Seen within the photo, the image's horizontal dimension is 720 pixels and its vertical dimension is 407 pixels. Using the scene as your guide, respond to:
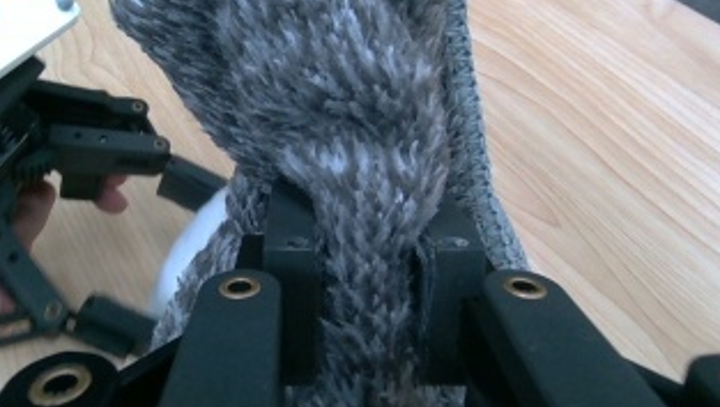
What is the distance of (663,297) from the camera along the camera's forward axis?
269 millimetres

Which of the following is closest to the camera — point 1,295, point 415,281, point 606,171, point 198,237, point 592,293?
point 415,281

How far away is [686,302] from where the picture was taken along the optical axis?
0.267 metres

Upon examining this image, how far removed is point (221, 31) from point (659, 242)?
0.893 ft

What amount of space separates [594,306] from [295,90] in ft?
0.777

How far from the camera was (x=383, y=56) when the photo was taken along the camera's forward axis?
80 mm

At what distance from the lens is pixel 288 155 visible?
88 mm

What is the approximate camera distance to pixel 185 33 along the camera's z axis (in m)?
0.089

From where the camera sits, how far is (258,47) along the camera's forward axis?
83 mm

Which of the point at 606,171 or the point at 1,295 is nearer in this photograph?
the point at 1,295

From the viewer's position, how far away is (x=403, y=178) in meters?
0.082

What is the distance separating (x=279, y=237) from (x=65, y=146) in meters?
0.158

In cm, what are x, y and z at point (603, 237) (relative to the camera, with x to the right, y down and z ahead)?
(13.0, 1.8, 28.4)

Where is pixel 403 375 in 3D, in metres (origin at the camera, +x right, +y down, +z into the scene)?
(0.007, 0.028, 0.083)

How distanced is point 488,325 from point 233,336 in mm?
34

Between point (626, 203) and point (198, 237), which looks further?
point (626, 203)

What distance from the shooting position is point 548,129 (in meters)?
0.317

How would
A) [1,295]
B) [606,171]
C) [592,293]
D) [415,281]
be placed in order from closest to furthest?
[415,281]
[1,295]
[592,293]
[606,171]

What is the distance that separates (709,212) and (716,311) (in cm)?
5.5

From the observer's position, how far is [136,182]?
0.318 metres

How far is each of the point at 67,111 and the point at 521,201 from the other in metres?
0.239

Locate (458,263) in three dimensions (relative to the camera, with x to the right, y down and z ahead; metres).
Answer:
(0.015, 0.009, 0.078)

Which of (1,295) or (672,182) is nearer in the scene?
(1,295)
